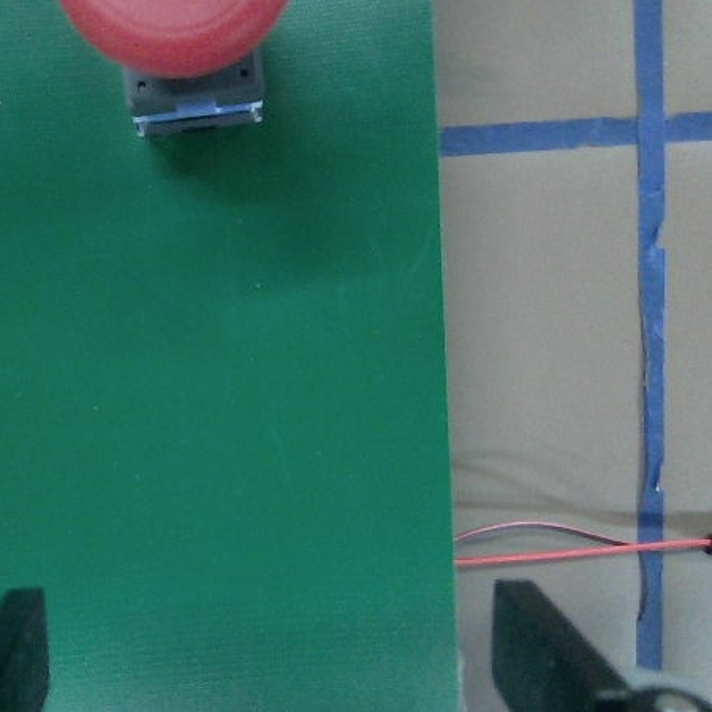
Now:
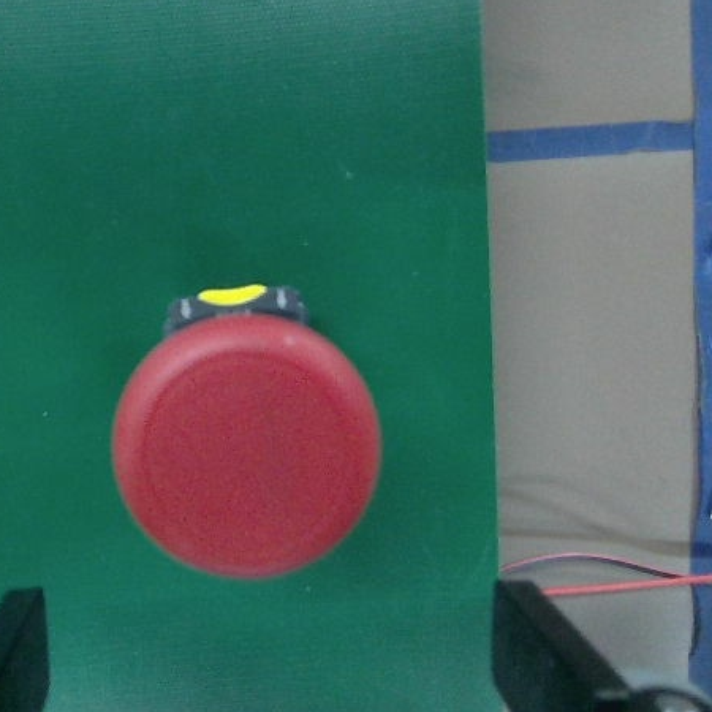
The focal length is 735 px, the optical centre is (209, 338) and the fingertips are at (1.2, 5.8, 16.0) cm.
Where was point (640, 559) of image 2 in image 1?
[590, 528]
